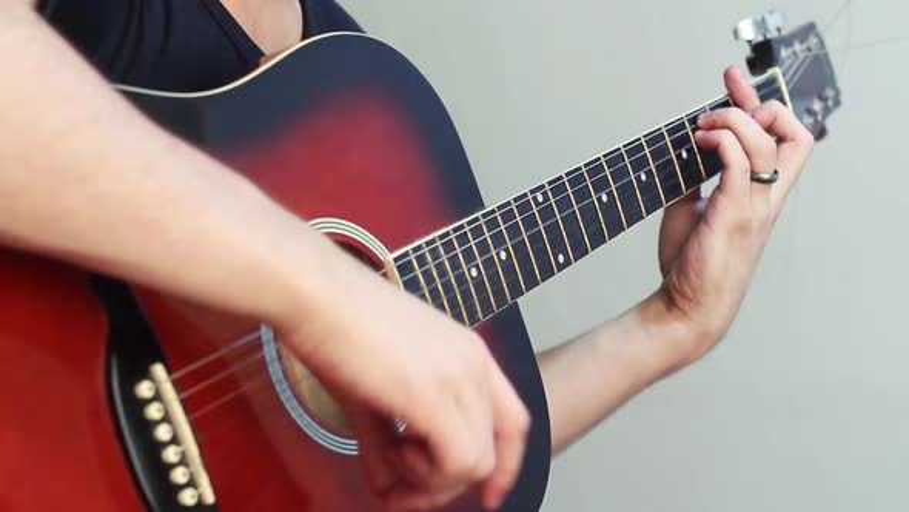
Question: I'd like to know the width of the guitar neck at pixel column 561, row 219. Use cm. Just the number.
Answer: 5.5

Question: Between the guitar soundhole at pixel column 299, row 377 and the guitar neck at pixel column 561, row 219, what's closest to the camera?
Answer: guitar soundhole

